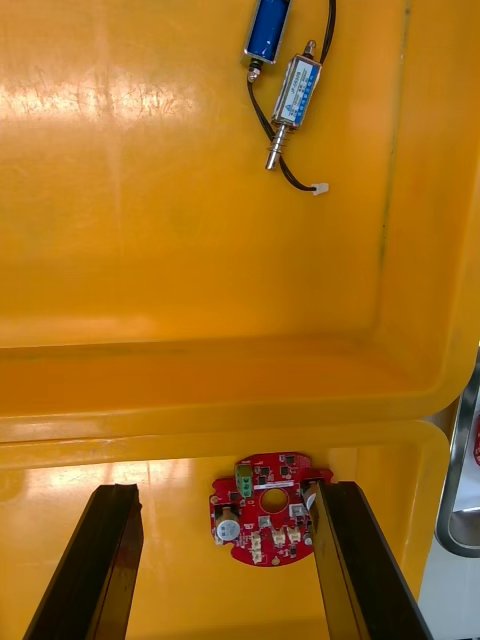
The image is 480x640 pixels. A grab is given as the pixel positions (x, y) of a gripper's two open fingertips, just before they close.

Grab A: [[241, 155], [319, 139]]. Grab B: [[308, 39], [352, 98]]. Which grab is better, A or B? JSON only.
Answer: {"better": "A", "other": "slips"}

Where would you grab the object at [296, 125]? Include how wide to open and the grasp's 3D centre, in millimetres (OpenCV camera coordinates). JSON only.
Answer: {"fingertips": [[237, 102], [327, 111]], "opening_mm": 47, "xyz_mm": [27, -104, 199]}

